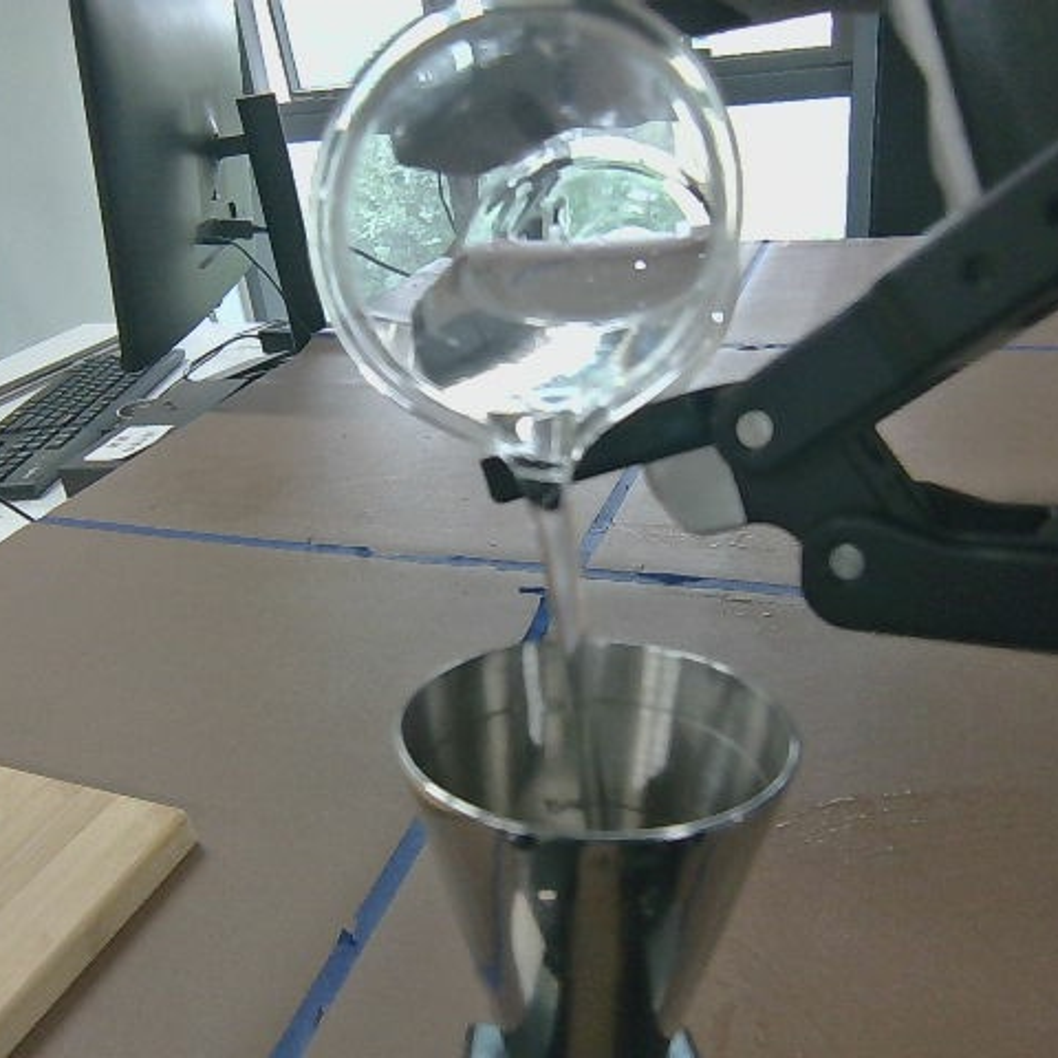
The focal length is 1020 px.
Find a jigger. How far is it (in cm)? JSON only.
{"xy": [589, 920], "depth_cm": 12.9}
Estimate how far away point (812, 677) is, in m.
0.473
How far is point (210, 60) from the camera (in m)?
1.055
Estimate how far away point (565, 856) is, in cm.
12.7
